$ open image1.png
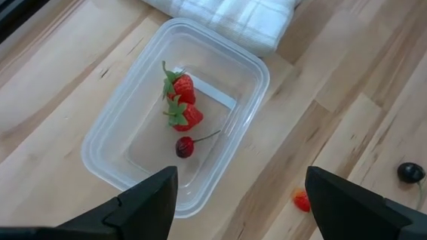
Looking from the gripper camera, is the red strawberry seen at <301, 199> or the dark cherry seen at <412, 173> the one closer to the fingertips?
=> The red strawberry.
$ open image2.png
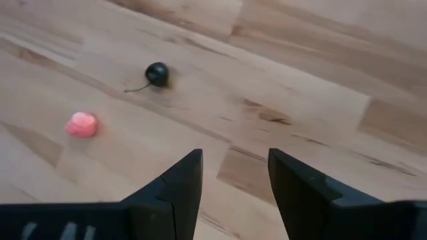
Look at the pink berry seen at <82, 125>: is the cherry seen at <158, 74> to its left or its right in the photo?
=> Right.
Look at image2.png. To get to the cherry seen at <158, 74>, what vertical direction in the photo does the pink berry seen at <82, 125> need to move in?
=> Up.
